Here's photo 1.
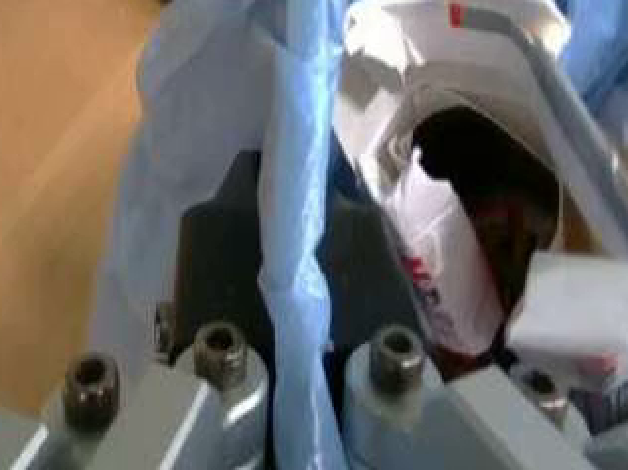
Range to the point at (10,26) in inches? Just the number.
20.1
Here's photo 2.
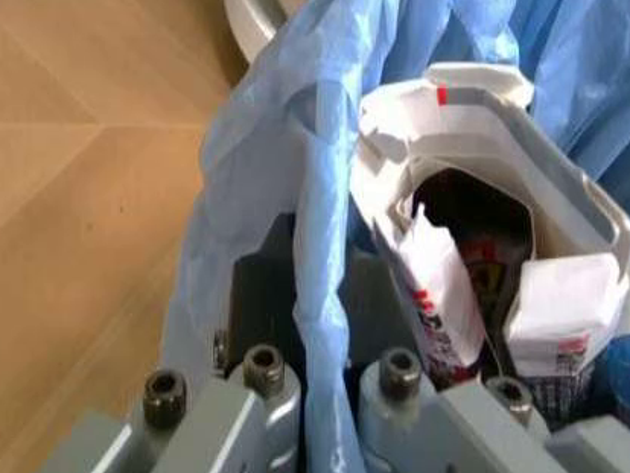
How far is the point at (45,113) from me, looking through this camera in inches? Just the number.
20.8
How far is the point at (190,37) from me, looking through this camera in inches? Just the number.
25.1
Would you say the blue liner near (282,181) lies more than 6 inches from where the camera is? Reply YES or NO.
NO
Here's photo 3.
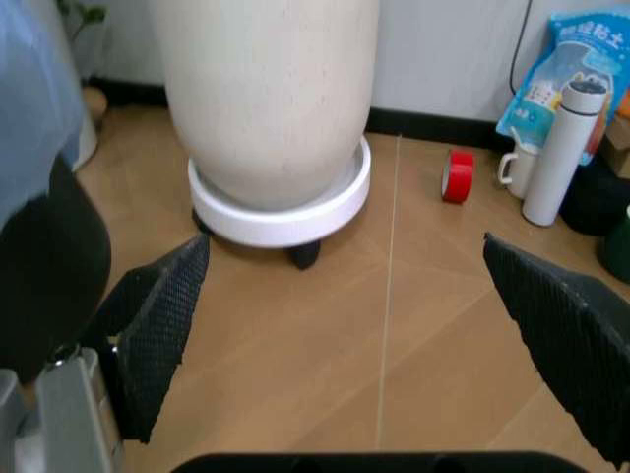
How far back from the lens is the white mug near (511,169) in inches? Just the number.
29.8
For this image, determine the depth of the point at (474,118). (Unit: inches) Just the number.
36.0
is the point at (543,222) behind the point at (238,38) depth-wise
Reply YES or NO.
YES
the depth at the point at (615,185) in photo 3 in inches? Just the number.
24.8
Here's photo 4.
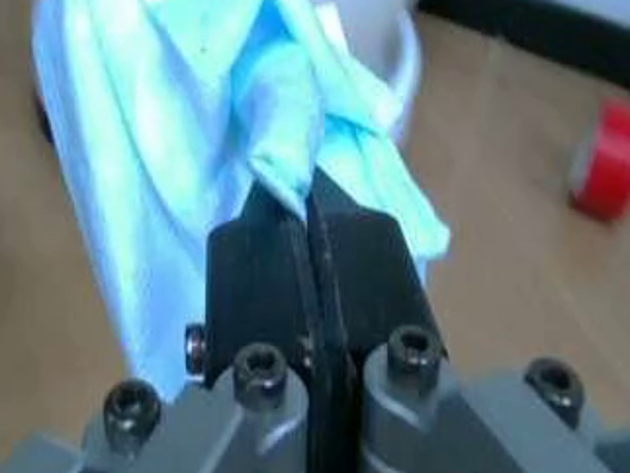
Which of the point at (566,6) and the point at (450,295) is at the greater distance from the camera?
point at (566,6)
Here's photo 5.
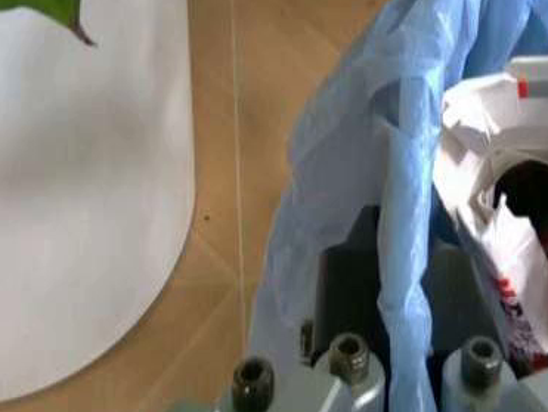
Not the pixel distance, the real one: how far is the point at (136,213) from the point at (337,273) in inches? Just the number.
11.4
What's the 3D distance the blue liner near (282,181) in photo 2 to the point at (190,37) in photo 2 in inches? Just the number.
22.5
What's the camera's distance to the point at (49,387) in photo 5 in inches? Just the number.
17.5
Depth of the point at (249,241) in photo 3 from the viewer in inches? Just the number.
22.7
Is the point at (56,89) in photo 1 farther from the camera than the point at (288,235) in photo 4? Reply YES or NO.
YES
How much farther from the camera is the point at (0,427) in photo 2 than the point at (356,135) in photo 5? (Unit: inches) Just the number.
10.7
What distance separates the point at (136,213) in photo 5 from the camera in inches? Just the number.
14.9
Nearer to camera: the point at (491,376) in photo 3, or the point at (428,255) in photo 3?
point at (491,376) in photo 3
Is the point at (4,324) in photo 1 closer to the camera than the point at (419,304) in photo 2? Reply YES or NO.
NO
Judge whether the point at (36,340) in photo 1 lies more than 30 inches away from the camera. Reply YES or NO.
NO
